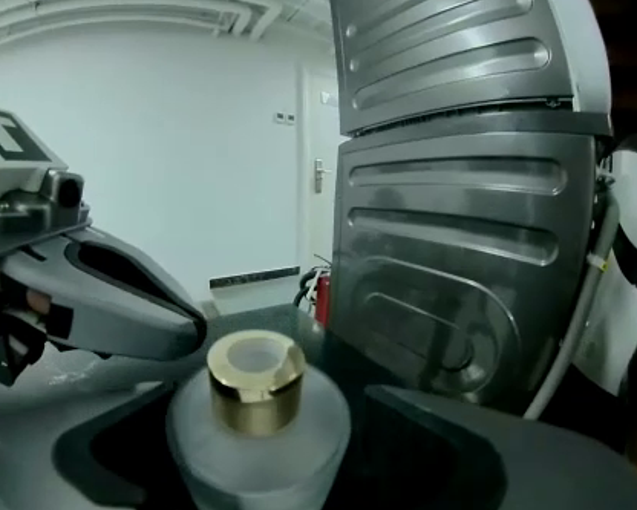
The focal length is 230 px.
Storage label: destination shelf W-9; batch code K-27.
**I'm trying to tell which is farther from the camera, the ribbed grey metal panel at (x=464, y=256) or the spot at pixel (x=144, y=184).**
spot at pixel (x=144, y=184)

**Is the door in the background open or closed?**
The door in the background appears to be closed.

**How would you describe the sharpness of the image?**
Somewhat soft and slightly blurry.

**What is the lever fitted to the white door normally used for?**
It is normally used for opening and closing the door.

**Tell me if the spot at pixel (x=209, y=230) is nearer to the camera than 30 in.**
No

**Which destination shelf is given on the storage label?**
Shelf W-9.

